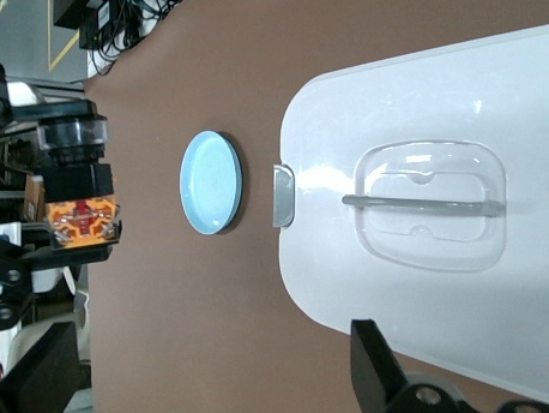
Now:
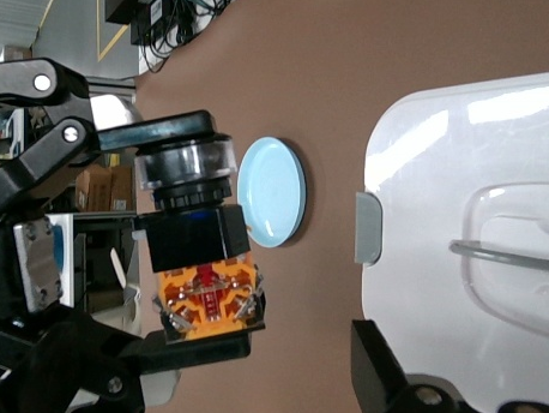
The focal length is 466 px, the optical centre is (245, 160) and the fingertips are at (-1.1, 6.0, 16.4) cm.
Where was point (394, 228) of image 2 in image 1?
[304, 193]
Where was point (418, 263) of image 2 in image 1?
[322, 220]
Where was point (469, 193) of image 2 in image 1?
[359, 156]
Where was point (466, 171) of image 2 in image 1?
[357, 137]
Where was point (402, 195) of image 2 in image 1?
[309, 163]
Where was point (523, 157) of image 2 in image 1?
[398, 122]
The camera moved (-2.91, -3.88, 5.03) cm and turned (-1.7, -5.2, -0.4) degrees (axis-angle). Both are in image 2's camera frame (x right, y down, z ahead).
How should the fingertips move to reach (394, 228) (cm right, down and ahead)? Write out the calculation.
Match in image 1: (304, 193)
Lens distortion: small
Corrected for the turn = (304, 193) rotated by (1.7, 5.2, 0.4) degrees = (347, 180)
Shift in y = 180 - 228 = -48 px
Pixels from centre = 180 - 160 = 20 px
Depth = (focal length * move down - pixels from centre * move ahead) / shift = (466 * (-3.88) - 20 * 5.03) / (-48) = (-1808.08 - 100.6) / (-48) = -1908.68 / (-48) = 39.8 cm
Right of the camera ≈ 12.9 cm
Down from the camera ≈ 5.9 cm
Offset = (right, down, depth) - fingertips = (12.9, 5.9, 39.8) - (-1.1, 6.0, 16.4) = (14.0, -0.1, 23.4) cm
Between the fingers? no
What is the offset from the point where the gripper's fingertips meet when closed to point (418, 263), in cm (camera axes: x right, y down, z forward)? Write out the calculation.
Match in image 1: (322, 220)
Lens distortion: small
Corrected for the turn = (322, 220) rotated by (1.7, 5.2, 0.4) degrees = (366, 208)
Shift in y = 208 - 263 = -55 px
Pixels from centre = 208 - 160 = 48 px
Depth = (focal length * move down - pixels from centre * move ahead) / shift = (466 * (-3.88) - 48 * 5.03) / (-55) = (-1808.08 - 241.44) / (-55) = -2049.52 / (-55) = 37.3 cm
Right of the camera ≈ 14.0 cm
Down from the camera ≈ 8.3 cm
Offset = (right, down, depth) - fingertips = (14.0, 8.3, 37.3) - (-1.1, 6.0, 16.4) = (15.1, 2.3, 20.9) cm
Between the fingers? no
